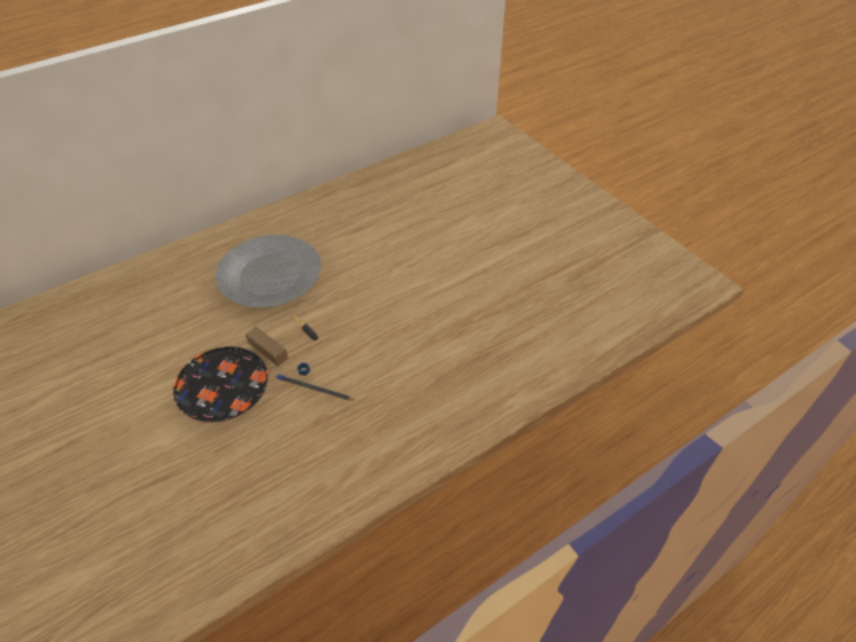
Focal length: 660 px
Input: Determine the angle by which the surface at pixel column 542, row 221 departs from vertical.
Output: 90°
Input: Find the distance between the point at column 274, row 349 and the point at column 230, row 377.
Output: 3.4 inches
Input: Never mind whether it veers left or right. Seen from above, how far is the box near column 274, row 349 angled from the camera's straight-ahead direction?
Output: 49°
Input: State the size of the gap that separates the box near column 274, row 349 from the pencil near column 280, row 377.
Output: 0.8 inches
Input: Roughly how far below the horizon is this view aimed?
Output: 48°
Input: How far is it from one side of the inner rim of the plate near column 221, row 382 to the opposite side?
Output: 5.7 inches
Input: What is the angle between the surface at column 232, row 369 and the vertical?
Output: 90°
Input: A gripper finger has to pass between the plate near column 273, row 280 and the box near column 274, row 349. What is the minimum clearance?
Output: 2.1 inches
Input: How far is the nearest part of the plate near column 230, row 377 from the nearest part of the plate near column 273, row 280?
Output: 3.5 inches
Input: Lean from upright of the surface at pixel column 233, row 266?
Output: 72°
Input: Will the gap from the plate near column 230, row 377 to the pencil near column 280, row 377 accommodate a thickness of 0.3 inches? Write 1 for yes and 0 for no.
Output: 1
